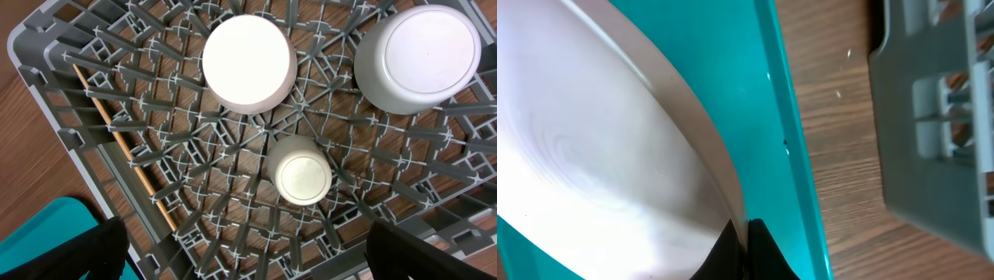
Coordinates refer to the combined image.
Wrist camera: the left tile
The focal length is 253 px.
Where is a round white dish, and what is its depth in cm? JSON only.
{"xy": [248, 63], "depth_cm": 27.7}
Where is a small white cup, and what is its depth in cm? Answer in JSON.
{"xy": [299, 175], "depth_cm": 25.4}
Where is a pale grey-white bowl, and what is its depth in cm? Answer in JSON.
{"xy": [420, 57], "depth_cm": 24.6}
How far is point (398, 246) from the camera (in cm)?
7.6
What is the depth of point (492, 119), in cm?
31.1
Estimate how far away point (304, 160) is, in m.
0.251
